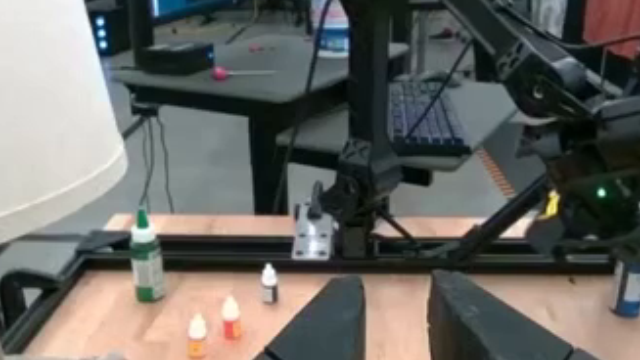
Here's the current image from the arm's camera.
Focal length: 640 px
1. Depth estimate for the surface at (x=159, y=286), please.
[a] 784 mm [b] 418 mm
[a]
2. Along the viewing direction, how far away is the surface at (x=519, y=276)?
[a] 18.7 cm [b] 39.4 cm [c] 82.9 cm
[c]
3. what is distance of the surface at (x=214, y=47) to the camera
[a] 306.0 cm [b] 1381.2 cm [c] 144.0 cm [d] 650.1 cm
[c]
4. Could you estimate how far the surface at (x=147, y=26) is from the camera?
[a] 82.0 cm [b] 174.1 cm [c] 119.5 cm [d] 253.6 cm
[c]
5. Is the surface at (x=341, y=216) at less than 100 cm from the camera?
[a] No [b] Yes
[b]
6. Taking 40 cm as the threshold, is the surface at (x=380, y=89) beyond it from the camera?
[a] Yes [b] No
[a]
